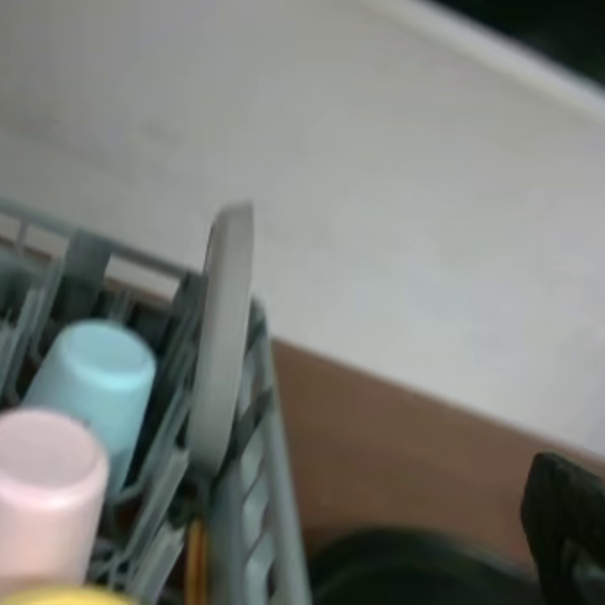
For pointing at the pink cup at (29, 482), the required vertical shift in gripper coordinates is down.
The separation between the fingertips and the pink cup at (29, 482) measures 15.4 cm.
